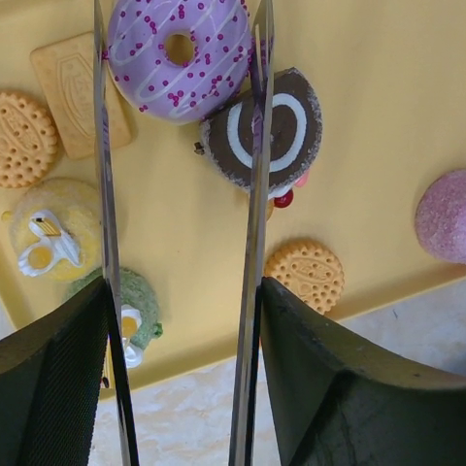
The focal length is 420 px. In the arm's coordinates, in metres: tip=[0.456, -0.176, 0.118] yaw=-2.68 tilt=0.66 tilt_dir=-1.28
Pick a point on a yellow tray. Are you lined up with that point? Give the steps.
Yellow tray: at (408, 62)
Spot straight below the gripper: (163, 231)
Error right in the picture ≈ 0.135 m
Error up in the picture ≈ 0.094 m
Picture right, in the arm's axes = (cos(yaw), sin(yaw)) = (cos(-2.68), sin(-2.68)) = (-0.895, -0.445)
Picture up, in the arm's axes = (-sin(yaw), cos(yaw)) = (0.445, -0.895)
Move = error right * picture right + error up * picture up = 0.135 * (-0.895, -0.445) + 0.094 * (0.445, -0.895) = (-0.079, -0.144) m
Target = tip + move = (0.456, -0.176) + (-0.079, -0.144) = (0.377, -0.320) m
Distance to move = sqrt((-0.079)^2 + (-0.144)^2) = 0.164 m
Lined up (within 0.02 m)? 0.164 >= 0.02, so no
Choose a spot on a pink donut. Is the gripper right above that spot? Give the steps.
Pink donut: at (173, 91)
Spot straight below the gripper: (163, 231)
Error right in the picture ≈ 0.002 m
Error up in the picture ≈ 0.073 m
Picture right, in the arm's axes = (cos(yaw), sin(yaw)) = (cos(-2.68), sin(-2.68)) = (-0.895, -0.445)
Picture up, in the arm's axes = (-sin(yaw), cos(yaw)) = (0.445, -0.895)
Move = error right * picture right + error up * picture up = 0.002 * (-0.895, -0.445) + 0.073 * (0.445, -0.895) = (0.031, -0.066) m
Target = tip + move = (0.456, -0.176) + (0.031, -0.066) = (0.487, -0.242) m
Distance to move = sqrt(0.031^2 + (-0.066)^2) = 0.073 m
Lined up (within 0.02 m)? 0.073 >= 0.02, so no
